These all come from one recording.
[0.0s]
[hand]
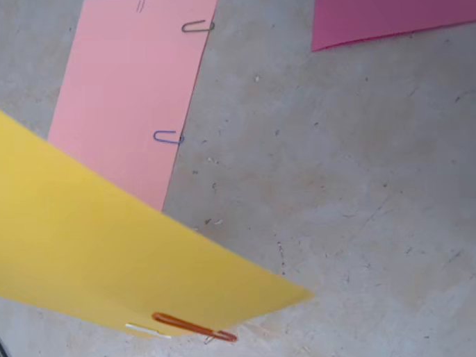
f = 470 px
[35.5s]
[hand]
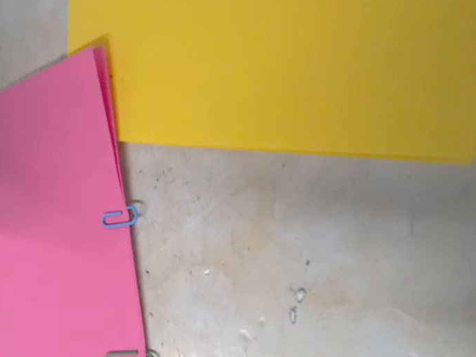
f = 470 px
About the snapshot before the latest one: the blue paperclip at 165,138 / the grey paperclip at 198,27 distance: 0.09 m.
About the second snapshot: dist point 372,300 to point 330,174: 0.04 m.
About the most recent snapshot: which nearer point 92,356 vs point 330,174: Point 330,174.
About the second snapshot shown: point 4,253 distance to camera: 0.22 m.
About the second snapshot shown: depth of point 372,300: 0.15 m.
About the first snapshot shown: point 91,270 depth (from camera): 0.12 m.
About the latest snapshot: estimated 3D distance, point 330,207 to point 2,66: 0.16 m.
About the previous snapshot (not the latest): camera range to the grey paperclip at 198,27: 0.39 m.
